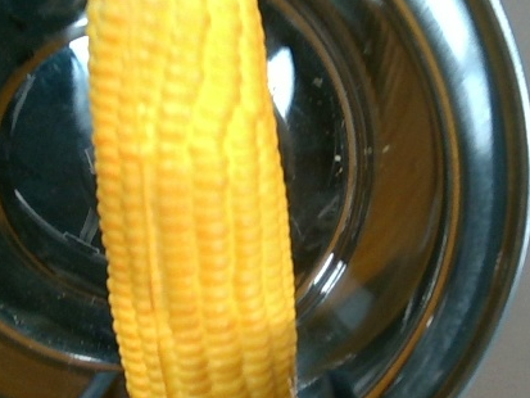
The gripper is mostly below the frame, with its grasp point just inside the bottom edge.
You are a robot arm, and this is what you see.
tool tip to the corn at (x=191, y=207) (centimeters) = 7.6
